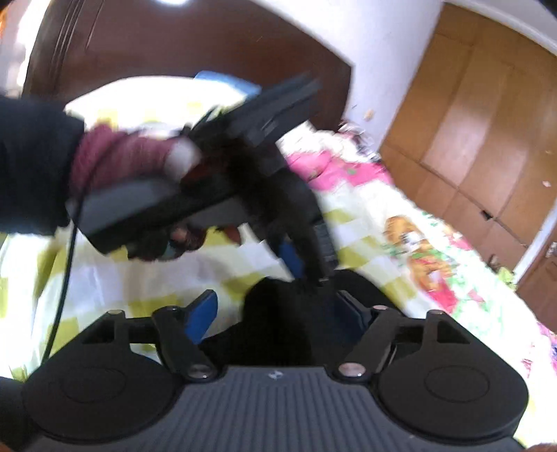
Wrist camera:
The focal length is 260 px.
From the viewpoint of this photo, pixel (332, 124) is 137.3 cm away.
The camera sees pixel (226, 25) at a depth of 72.3 cm.
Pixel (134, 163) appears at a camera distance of 12.2 cm.
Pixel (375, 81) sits 158.8 cm from the camera.
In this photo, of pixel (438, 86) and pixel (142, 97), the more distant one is pixel (438, 86).
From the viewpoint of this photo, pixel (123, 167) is 12.2 cm away.
